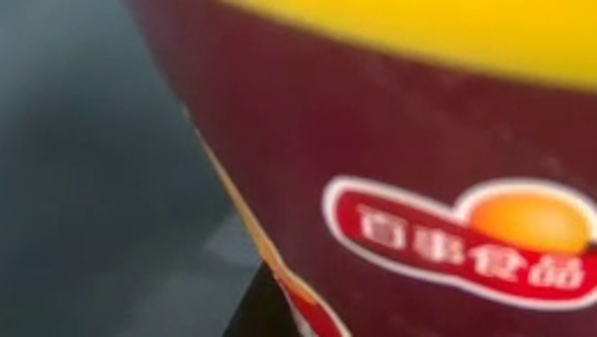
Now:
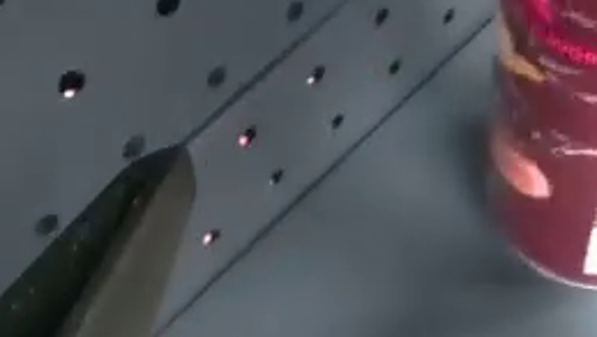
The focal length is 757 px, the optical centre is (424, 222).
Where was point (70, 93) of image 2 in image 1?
out of view
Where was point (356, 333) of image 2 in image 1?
out of view
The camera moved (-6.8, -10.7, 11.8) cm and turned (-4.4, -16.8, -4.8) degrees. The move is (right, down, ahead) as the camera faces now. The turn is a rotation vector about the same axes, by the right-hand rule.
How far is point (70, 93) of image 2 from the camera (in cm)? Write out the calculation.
Match in image 1: out of view, so can't triangulate
Estimated depth ≈ 15.0 cm
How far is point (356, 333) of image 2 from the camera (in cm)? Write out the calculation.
Match in image 1: out of view, so can't triangulate
Estimated depth ≈ 22.2 cm
